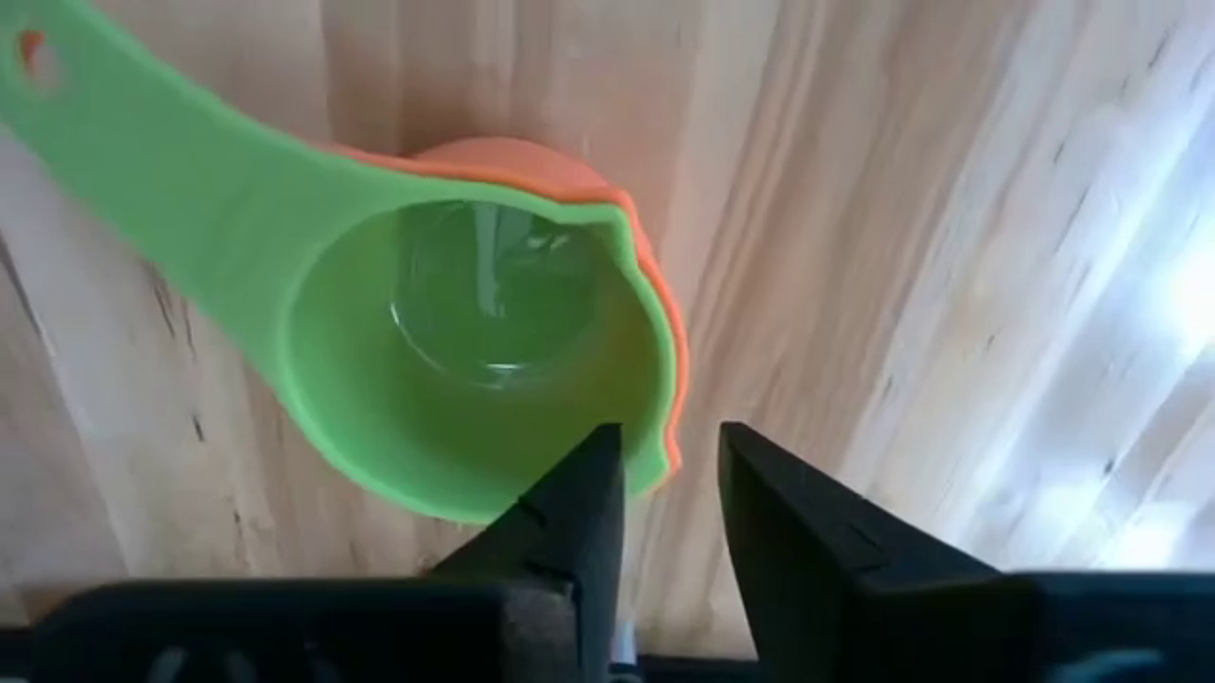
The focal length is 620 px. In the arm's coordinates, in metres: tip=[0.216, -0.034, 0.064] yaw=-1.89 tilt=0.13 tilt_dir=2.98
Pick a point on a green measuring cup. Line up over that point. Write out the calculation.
Green measuring cup: pixel (456, 325)
Going straight down, the gripper lands at: (667, 382)
Gap right in the image ~ -0.054 m
Gap up in the image ~ -0.007 m, ignoring height (the point only appears above the landing spot because of the viewpoint)
Image right, in the arm's axes = (cos(yaw), sin(yaw)) = (cos(-1.89), sin(-1.89)) = (-0.314, -0.949)
Image up, in the arm's axes = (-sin(yaw), cos(yaw)) = (0.949, -0.314)
Move = gap right * image right + gap up * image up = -0.054 * (-0.314, -0.949) + (-0.007) * (0.949, -0.314) = (0.010, 0.053) m
Target = tip + move = (0.216, -0.034) + (0.010, 0.053) = (0.226, 0.019) m
Distance to move = sqrt(0.010**2 + 0.053**2) = 0.054 m
Lined up already (within 0.02 m)? 0.054 >= 0.02, so no
